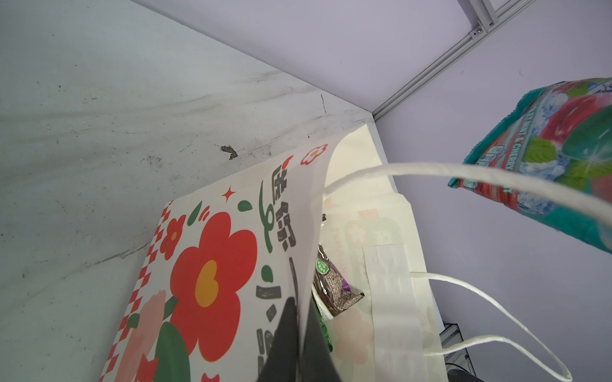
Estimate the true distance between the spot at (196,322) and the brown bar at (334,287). 14.6 cm.
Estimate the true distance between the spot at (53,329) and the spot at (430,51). 95.2 cm.
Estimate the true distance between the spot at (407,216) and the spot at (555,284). 57.9 cm.
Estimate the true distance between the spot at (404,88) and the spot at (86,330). 94.9 cm.
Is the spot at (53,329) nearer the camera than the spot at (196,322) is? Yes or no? No.
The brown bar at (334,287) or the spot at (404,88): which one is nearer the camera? The brown bar at (334,287).
